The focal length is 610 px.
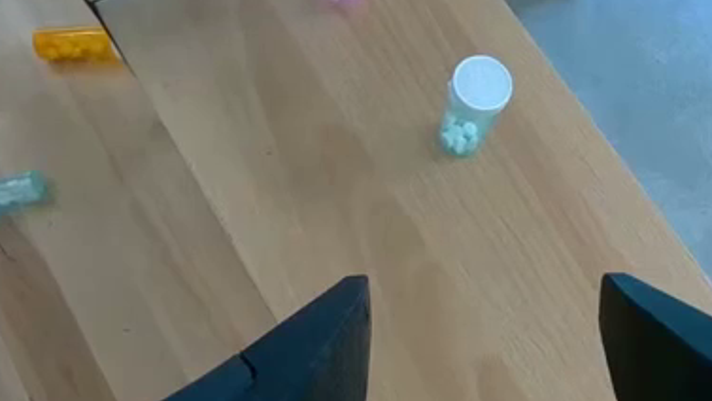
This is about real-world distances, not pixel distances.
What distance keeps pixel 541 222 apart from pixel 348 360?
239 mm

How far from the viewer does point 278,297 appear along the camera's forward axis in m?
0.29

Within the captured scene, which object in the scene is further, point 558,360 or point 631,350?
point 558,360

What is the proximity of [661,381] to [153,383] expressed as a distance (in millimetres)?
394

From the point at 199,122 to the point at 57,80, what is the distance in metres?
0.22

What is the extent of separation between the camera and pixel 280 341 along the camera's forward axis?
7.9 centimetres

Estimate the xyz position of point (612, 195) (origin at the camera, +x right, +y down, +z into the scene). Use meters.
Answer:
(0.136, -0.002, 0.310)

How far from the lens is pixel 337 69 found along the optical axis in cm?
32.5

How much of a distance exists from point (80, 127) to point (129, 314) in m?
0.14

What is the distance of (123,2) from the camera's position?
33.5cm

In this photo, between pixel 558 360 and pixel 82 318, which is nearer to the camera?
pixel 558 360

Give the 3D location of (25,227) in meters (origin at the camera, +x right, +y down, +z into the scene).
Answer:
(-0.223, 0.019, 0.449)

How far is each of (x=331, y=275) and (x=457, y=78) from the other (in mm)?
110

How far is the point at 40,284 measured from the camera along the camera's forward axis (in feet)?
1.44

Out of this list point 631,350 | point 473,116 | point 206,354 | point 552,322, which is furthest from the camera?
point 206,354

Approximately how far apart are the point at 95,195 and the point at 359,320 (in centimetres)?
40.7

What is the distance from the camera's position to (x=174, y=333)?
0.43 meters

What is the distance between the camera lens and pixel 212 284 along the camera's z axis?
17.28 inches

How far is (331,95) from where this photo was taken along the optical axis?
0.32m

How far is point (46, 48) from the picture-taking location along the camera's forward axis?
0.47 meters

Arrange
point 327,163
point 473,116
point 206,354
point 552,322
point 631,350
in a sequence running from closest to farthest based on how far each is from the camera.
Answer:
point 631,350
point 473,116
point 552,322
point 327,163
point 206,354

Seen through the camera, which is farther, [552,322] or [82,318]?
[82,318]

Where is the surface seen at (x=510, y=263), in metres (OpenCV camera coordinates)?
(0.078, 0.032, 0.298)
